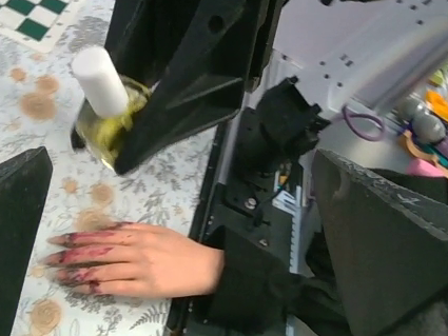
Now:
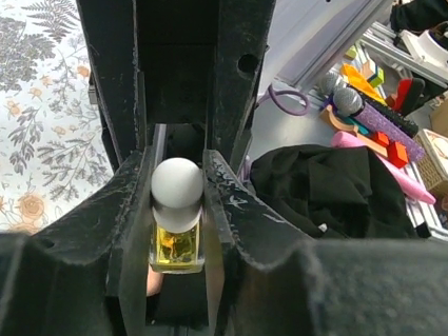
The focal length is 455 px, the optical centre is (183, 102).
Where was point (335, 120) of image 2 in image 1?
[413, 147]
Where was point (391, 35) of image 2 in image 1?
out of view
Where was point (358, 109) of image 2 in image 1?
[440, 138]
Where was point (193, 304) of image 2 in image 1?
[246, 310]
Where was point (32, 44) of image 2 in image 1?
hidden
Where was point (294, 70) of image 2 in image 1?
[373, 91]
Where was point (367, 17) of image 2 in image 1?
out of view
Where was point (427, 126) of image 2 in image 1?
out of view
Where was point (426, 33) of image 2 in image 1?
out of view
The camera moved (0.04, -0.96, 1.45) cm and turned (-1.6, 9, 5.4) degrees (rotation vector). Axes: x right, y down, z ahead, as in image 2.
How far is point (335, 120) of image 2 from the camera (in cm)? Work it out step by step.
Match in image 1: (413, 147)
Lens distortion: small
Without the rotation = (413, 147) rotated by (1.6, -9, -5.4) degrees = (331, 115)
Shift in y = 115 - 120 = -5 px, too small to triangulate
Depth by eye ~ 91.4 cm
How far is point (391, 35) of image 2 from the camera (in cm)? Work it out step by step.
Match in image 1: out of view, so can't triangulate
Depth by eye ~ 145.5 cm
